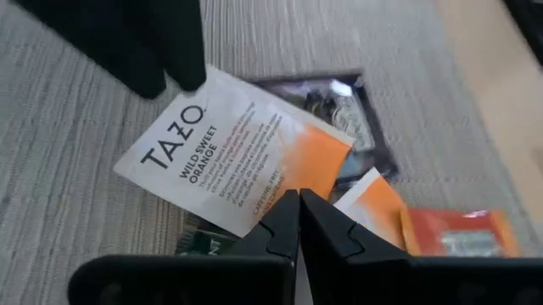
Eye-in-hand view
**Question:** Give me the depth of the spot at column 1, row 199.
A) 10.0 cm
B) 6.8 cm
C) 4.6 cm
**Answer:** A

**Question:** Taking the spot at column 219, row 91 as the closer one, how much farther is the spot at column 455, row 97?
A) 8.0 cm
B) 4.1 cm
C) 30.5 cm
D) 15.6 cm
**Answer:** B

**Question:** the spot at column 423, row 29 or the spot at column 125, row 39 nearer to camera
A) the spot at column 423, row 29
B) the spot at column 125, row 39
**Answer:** B

